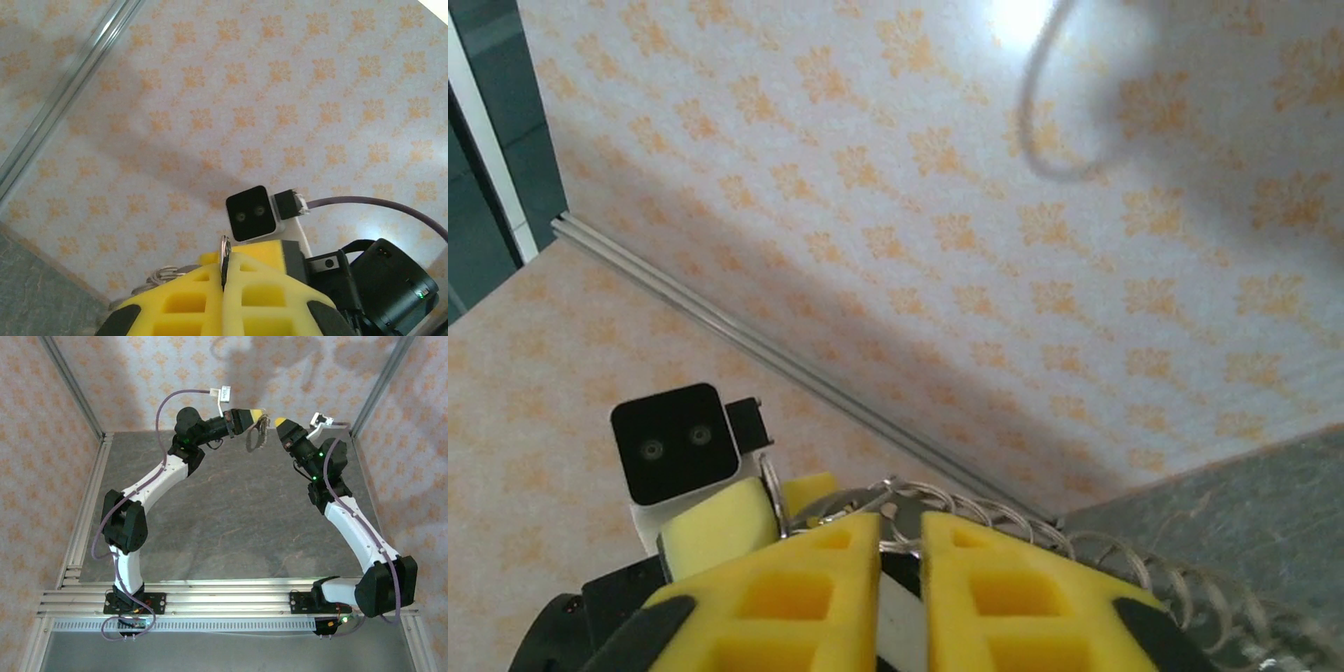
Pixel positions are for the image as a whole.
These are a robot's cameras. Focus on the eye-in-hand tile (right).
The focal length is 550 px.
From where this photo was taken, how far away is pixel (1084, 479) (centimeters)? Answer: 80.4 cm
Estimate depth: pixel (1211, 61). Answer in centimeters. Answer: 35.9 cm
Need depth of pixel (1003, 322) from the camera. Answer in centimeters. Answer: 63.5 cm
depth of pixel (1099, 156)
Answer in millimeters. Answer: 440 mm
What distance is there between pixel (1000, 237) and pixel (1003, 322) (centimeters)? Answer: 12.4 cm
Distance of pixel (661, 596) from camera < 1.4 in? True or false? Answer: false
